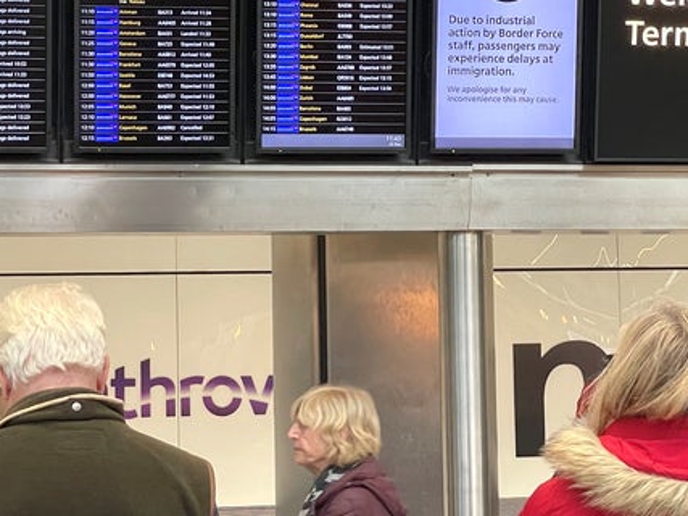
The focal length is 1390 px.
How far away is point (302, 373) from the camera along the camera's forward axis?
5.23 metres

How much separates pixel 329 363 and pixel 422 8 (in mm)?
1441

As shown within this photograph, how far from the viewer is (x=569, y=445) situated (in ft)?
7.41

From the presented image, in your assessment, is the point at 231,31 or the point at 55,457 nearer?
the point at 55,457

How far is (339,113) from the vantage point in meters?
4.15

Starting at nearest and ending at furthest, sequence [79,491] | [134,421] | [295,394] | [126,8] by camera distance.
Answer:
[79,491]
[126,8]
[295,394]
[134,421]

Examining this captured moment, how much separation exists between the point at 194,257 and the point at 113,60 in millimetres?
3298

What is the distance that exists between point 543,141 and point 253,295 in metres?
3.29

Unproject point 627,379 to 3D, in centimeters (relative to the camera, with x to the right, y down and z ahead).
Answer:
(46, 20, 227)

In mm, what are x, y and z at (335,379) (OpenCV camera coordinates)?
(-29, 440, 5038)

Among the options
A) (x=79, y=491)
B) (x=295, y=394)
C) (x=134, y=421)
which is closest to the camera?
(x=79, y=491)

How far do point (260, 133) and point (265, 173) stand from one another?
0.39 feet

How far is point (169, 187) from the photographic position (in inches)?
159

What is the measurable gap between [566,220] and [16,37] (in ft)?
5.63

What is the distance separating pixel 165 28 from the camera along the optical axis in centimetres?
403

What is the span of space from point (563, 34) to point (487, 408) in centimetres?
117

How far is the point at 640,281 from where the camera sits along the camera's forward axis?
7644mm

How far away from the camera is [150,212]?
4039 millimetres

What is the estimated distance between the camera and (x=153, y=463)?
228 centimetres

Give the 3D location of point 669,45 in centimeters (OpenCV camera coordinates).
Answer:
(101, -66, 431)

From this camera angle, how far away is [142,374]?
7.18 meters

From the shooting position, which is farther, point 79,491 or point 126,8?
point 126,8
